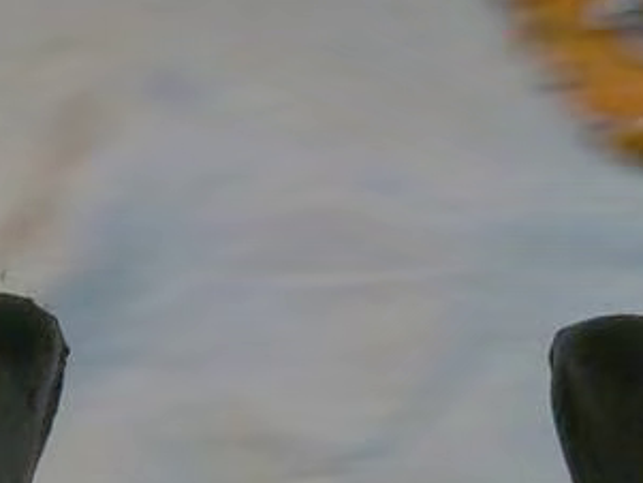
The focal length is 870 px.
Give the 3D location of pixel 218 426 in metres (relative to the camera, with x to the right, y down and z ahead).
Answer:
(-0.036, 0.064, 0.299)

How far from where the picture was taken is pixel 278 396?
0.313m

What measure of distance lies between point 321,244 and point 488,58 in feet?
1.000

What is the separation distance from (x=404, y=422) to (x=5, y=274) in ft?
0.576

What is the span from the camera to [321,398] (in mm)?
315

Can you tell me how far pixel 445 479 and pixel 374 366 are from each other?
5.1 centimetres

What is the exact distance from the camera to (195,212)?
391 mm

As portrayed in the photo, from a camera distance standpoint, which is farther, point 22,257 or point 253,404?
point 22,257

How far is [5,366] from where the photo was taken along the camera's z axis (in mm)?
83

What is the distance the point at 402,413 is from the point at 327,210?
4.69 inches

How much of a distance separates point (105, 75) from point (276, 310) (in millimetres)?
258

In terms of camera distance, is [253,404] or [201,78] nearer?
[253,404]

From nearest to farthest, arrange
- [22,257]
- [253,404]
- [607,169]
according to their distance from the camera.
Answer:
[253,404], [22,257], [607,169]

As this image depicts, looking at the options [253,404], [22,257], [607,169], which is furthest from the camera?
[607,169]

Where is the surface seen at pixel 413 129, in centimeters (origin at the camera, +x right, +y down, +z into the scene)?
(5.2, -6.4, 52.2)

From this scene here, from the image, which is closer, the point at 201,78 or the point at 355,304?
the point at 355,304

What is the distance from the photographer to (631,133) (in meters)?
0.542

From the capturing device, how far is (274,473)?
0.949 feet

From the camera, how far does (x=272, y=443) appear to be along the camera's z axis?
0.976 ft

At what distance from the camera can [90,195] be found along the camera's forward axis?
1.363 feet

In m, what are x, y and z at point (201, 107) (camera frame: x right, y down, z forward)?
(-0.071, -0.077, 0.511)

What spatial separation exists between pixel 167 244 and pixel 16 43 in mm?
271

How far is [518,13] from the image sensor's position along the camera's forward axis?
0.717 meters
